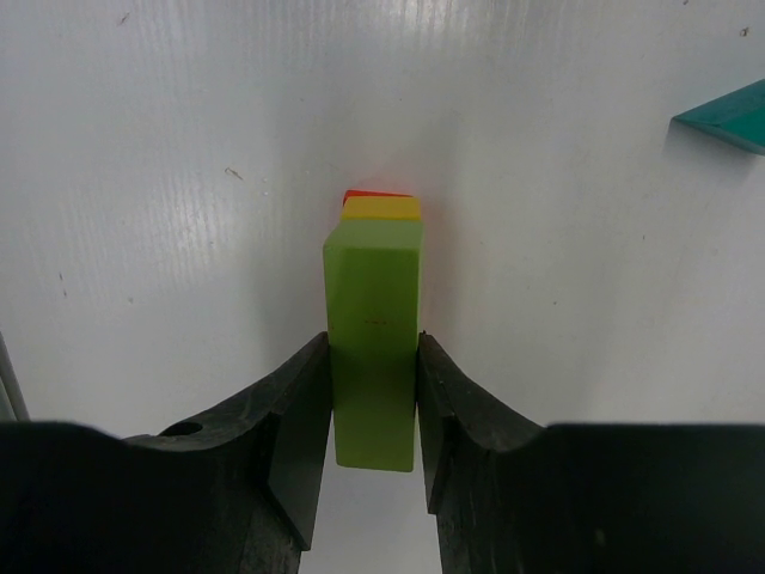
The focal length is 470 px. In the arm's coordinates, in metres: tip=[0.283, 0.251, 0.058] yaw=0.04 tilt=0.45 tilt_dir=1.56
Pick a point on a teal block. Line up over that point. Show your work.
Teal block: at (732, 118)
Where the gripper would land: (374, 343)
Error right in the image ≈ 0.109 m
Error up in the image ≈ 0.067 m
Image right, in the arm's axes = (cos(yaw), sin(yaw)) = (cos(0.04), sin(0.04)) = (0.999, 0.040)
Image up, in the arm's axes = (-sin(yaw), cos(yaw)) = (-0.040, 0.999)
Move = error right · image right + error up · image up = 0.109 · (0.999, 0.040) + 0.067 · (-0.040, 0.999) = (0.106, 0.071) m
Goal = tip + move = (0.283, 0.251) + (0.106, 0.071) = (0.389, 0.322) m
Length of the move = √(0.106² + 0.071²) = 0.128 m
Lined up to begin with (within 0.02 m)? 0.128 ≥ 0.02, so no
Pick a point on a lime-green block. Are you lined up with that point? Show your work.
Lime-green block: at (371, 254)
Where the gripper would land: (374, 343)
Error right in the image ≈ 0.000 m
Error up in the image ≈ 0.037 m
Image right, in the arm's axes = (cos(yaw), sin(yaw)) = (cos(0.04), sin(0.04)) = (0.999, 0.040)
Image up, in the arm's axes = (-sin(yaw), cos(yaw)) = (-0.040, 0.999)
Move = error right · image right + error up · image up = 0.000 · (0.999, 0.040) + 0.037 · (-0.040, 0.999) = (-0.001, 0.037) m
Goal = tip + move = (0.283, 0.251) + (-0.001, 0.037) = (0.282, 0.288) m
Length of the move = √((-0.001)² + 0.037²) = 0.037 m
Lined up (within 0.02 m)? 0.037 ≥ 0.02, so no
